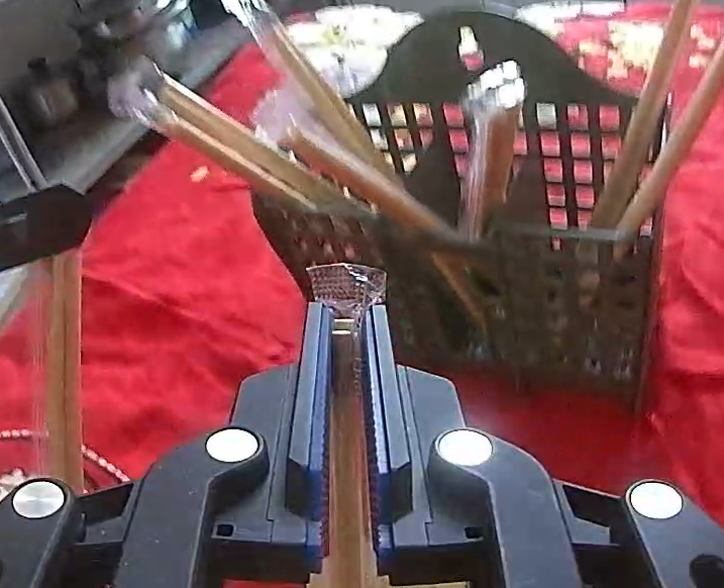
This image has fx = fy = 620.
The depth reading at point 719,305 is 0.272 metres.
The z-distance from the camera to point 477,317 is 0.274 metres.
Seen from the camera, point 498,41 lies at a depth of 0.242 metres.
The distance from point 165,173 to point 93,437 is 0.291 metres.
